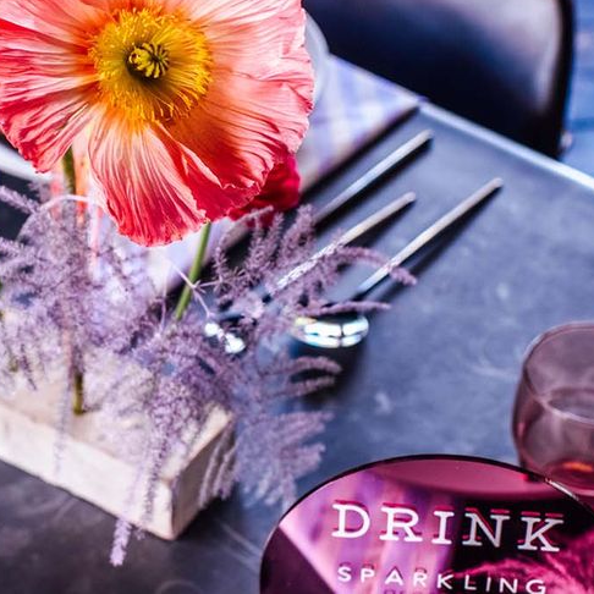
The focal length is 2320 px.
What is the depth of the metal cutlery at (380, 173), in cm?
157.2
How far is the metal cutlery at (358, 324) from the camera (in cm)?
144.5
